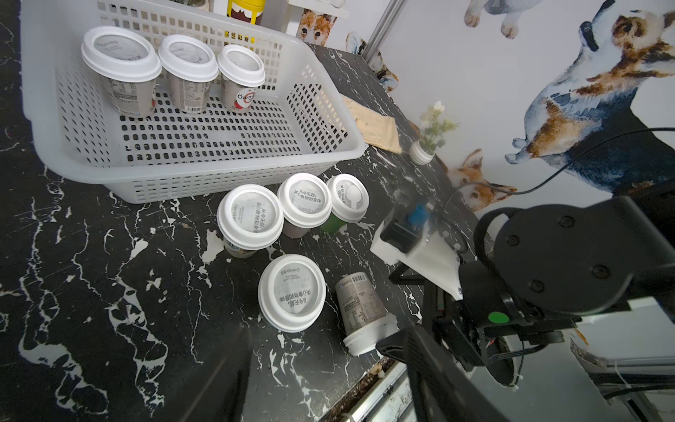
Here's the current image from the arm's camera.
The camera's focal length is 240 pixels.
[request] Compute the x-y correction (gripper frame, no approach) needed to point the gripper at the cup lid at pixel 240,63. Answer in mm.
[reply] 142 mm left, 107 mm up
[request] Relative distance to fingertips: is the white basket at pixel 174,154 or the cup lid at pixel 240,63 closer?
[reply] the white basket
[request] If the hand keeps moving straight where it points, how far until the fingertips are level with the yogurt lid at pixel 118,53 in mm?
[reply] roughly 258 mm
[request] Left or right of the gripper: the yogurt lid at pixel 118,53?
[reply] left
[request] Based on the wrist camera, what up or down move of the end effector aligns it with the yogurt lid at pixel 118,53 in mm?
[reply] 112 mm up
